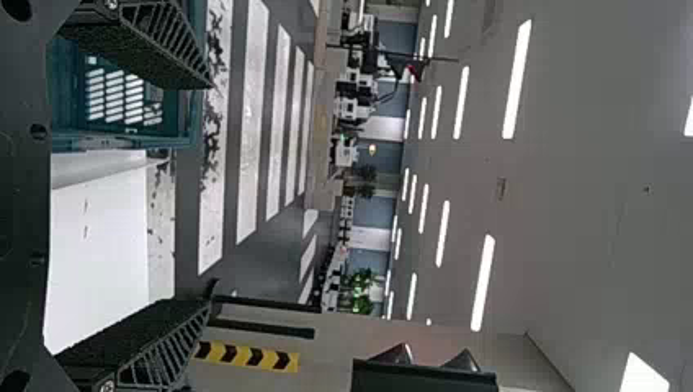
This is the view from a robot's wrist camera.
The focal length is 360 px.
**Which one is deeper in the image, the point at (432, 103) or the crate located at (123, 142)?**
The point at (432, 103).

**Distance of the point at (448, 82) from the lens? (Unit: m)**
7.380 m.

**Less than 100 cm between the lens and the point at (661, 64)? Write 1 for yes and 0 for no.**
0

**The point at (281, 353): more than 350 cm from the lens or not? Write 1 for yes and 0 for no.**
0

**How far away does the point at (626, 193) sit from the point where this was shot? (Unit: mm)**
2100 mm.

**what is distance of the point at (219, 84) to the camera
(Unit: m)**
2.551 m.

